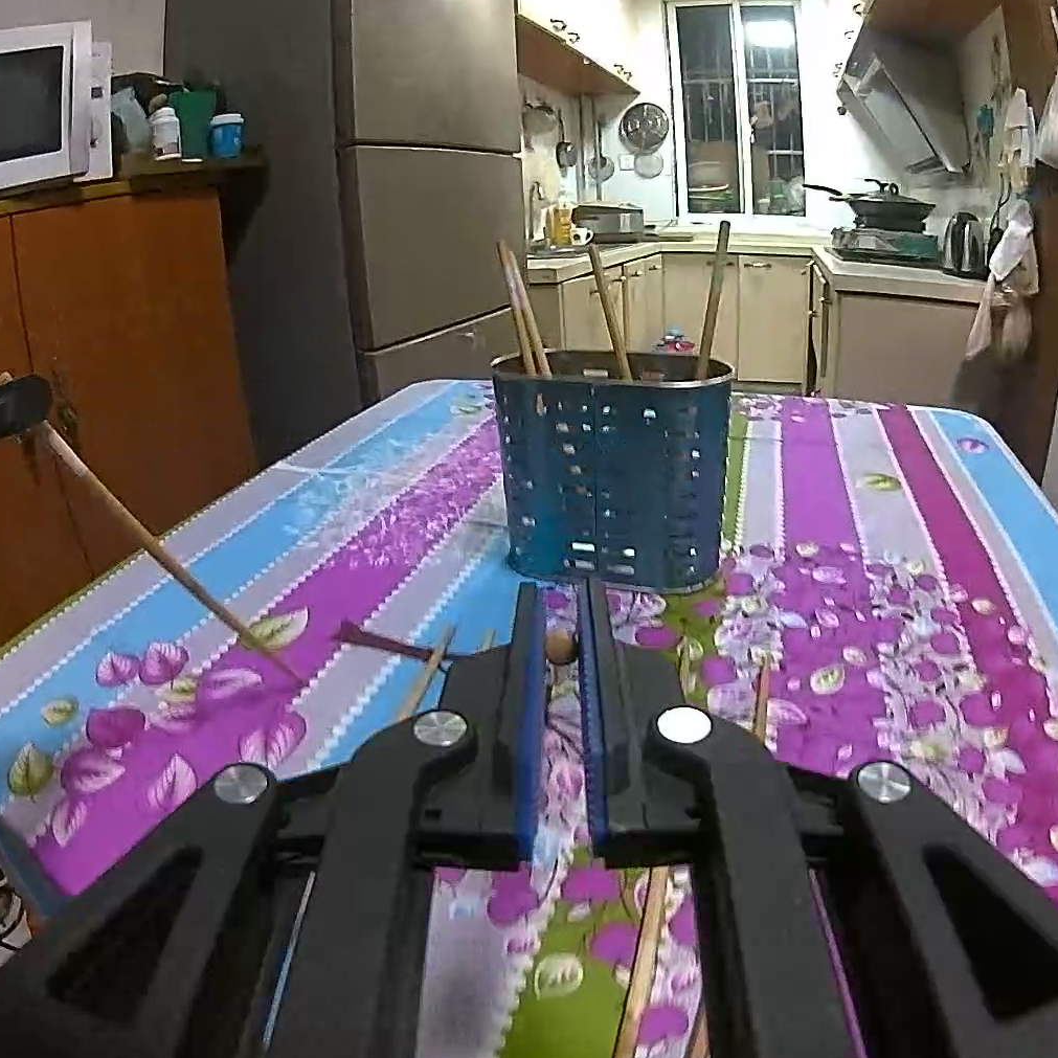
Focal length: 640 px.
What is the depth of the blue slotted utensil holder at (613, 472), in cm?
40.0
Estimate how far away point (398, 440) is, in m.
0.70
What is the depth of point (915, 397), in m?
1.63
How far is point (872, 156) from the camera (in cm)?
289.2
